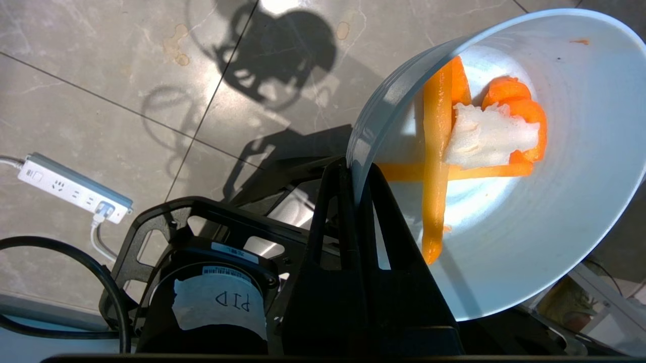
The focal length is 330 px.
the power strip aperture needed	6.4 cm
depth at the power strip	68.3 cm
